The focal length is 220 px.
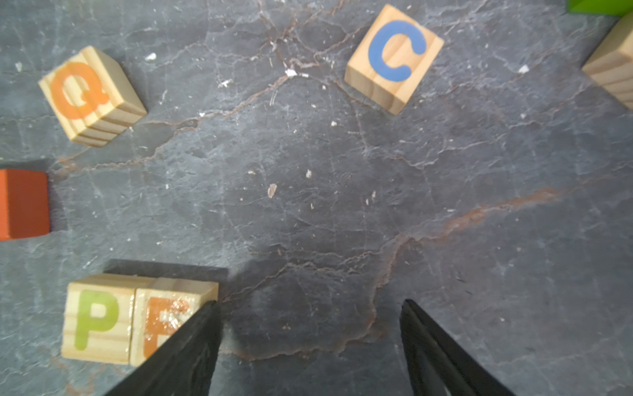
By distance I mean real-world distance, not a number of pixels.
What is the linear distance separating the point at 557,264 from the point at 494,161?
0.052 meters

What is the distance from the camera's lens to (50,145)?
114 millimetres

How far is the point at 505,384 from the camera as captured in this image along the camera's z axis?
10.0 cm

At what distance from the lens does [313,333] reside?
0.104 metres

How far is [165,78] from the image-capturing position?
0.371 feet

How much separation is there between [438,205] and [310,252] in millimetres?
64

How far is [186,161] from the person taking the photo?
11.1cm

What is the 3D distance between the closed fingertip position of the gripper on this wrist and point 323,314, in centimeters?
1.1

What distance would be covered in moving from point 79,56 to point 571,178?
233mm

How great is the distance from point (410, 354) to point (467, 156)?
3.34 inches

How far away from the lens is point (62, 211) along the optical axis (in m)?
0.112

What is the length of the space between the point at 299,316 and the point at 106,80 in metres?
0.133

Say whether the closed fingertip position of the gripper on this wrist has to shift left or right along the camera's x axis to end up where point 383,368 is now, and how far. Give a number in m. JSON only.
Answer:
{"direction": "right", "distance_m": 0.033}

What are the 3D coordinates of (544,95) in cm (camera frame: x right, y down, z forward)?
(11.2, -4.3, 10.5)

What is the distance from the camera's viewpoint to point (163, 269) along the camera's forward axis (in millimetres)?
108

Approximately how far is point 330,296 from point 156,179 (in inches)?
3.99

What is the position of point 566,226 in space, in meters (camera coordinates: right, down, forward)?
(0.118, 0.015, 0.102)

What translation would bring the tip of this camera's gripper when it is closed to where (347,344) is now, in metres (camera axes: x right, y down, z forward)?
(0.017, 0.015, 0.008)

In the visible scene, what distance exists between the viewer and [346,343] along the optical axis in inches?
4.07

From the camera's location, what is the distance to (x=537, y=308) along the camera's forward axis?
0.101 m

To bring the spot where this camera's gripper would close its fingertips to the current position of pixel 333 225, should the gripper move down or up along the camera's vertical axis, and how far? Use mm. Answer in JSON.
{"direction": "up", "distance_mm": 36}

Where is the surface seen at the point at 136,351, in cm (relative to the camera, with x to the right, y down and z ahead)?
(-7.3, 6.2, 9.2)
